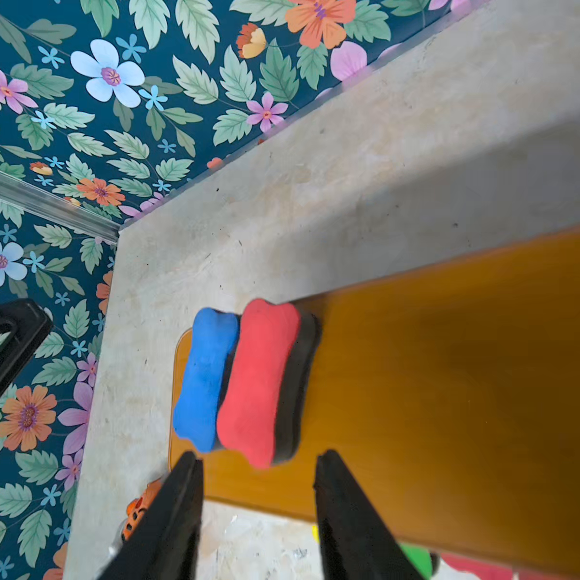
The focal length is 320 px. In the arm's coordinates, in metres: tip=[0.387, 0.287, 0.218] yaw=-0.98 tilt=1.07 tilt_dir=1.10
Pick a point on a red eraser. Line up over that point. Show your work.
Red eraser: at (264, 399)
Going straight down, the gripper lands at: (348, 457)
Error right in the image ≈ -0.028 m
Error up in the image ≈ 0.023 m
Image right, in the arm's axes = (cos(yaw), sin(yaw)) = (cos(-0.98), sin(-0.98)) = (0.557, -0.830)
Image up, in the arm's axes = (-sin(yaw), cos(yaw)) = (0.830, 0.557)
Move = error right · image right + error up · image up = -0.028 · (0.557, -0.830) + 0.023 · (0.830, 0.557) = (0.003, 0.036) m
New position = tip + move = (0.387, 0.287) + (0.003, 0.036) = (0.390, 0.323) m
Length of the move = √(0.003² + 0.036²) = 0.036 m
Lined up before the move (within 0.02 m)? 0.036 ≥ 0.02, so no
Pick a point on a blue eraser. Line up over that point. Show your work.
Blue eraser: at (216, 327)
Going straight down, the gripper lands at: (348, 457)
Error right in the image ≈ -0.061 m
Error up in the image ≈ 0.060 m
Image right, in the arm's axes = (cos(yaw), sin(yaw)) = (cos(-0.98), sin(-0.98)) = (0.557, -0.830)
Image up, in the arm's axes = (-sin(yaw), cos(yaw)) = (0.830, 0.557)
Move = error right · image right + error up · image up = -0.061 · (0.557, -0.830) + 0.060 · (0.830, 0.557) = (0.016, 0.084) m
New position = tip + move = (0.387, 0.287) + (0.016, 0.084) = (0.403, 0.371) m
Length of the move = √(0.016² + 0.084²) = 0.086 m
Lined up before the move (within 0.02 m)? 0.086 ≥ 0.02, so no
